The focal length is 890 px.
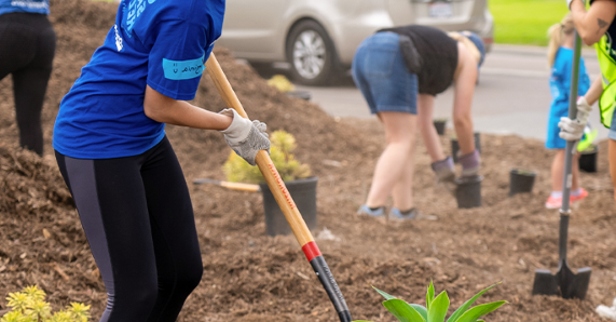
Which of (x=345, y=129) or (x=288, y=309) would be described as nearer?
(x=288, y=309)

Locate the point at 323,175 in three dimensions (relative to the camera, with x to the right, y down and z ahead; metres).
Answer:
(0.13, 0.12, 7.36)

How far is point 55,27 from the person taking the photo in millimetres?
8536

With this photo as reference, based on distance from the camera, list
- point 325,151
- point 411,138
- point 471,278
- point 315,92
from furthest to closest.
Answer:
point 315,92
point 325,151
point 411,138
point 471,278

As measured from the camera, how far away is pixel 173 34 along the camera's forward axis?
7.55 feet

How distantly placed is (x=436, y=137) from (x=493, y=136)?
2.52 m

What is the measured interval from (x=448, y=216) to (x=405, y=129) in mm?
886

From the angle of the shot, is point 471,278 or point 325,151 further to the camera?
point 325,151

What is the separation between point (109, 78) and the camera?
98.9 inches

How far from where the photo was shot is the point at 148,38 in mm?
2398

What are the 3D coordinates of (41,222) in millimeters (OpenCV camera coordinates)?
(-1325, 302, 4466)

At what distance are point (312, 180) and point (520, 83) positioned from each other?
790cm

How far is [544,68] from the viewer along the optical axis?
45.8 ft

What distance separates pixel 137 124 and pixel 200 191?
402 cm

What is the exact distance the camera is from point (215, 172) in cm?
711

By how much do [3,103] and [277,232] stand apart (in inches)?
145

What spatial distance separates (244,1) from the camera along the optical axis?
12.4m

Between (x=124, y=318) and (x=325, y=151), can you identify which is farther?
(x=325, y=151)

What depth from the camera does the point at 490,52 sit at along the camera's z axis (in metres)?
15.2

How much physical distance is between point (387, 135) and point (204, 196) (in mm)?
1526

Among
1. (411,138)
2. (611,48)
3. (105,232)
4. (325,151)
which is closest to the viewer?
(105,232)

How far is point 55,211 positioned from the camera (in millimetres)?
4589

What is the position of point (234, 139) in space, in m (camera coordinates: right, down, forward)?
(-0.23, -0.07, 2.76)
